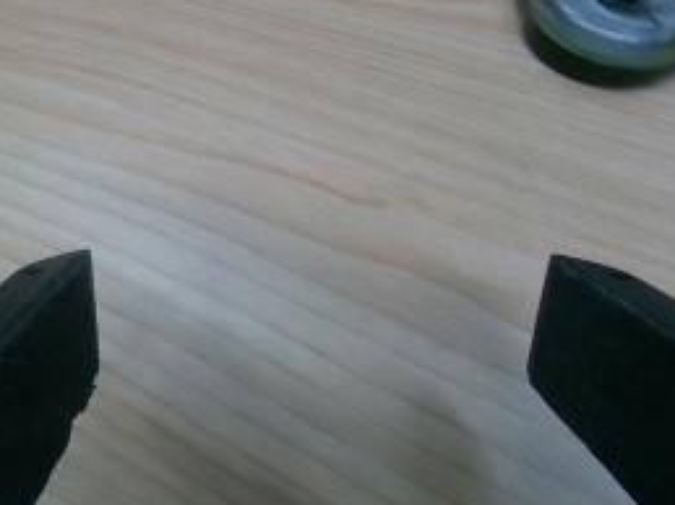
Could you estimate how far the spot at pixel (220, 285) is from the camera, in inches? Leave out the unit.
5.1
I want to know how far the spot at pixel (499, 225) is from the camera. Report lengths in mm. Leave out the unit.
147
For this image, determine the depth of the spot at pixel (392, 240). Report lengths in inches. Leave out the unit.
5.6
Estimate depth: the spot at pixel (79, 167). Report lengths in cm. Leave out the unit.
14.4
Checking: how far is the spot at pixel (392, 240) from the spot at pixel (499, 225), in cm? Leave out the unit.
2.7
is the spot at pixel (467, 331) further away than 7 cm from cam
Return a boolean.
true
